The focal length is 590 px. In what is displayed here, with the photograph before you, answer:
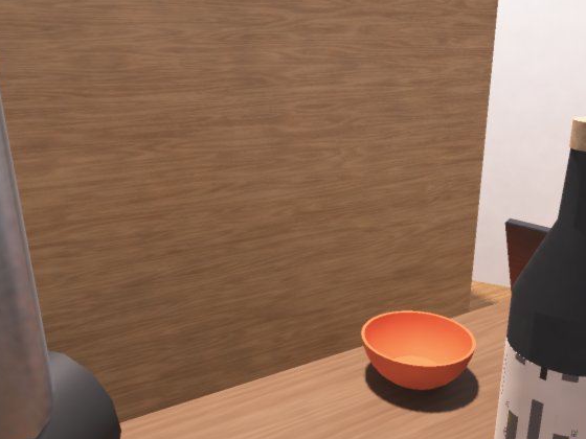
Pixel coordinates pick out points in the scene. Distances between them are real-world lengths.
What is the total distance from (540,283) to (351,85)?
62.9 cm

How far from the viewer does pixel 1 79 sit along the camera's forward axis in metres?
0.690

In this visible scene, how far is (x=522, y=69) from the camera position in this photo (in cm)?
263.5

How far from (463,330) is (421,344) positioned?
54 millimetres

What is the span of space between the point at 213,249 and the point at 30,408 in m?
0.623

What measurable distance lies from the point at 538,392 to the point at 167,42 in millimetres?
619

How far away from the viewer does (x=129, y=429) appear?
0.547m

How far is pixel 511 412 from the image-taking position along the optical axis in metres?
0.397

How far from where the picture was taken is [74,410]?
296 mm

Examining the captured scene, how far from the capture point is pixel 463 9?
39.92 inches

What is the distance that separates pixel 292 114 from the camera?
35.37 inches

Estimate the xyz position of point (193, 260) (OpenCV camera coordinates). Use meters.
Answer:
(-0.149, 0.062, 0.878)

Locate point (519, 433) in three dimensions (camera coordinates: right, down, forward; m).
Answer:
(0.151, 0.142, 0.392)

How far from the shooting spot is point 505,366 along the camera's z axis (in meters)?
0.402

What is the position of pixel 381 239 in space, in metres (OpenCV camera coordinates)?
(0.159, 0.037, 1.058)

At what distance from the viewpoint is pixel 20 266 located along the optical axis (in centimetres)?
26.0

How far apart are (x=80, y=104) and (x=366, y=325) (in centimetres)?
44.7
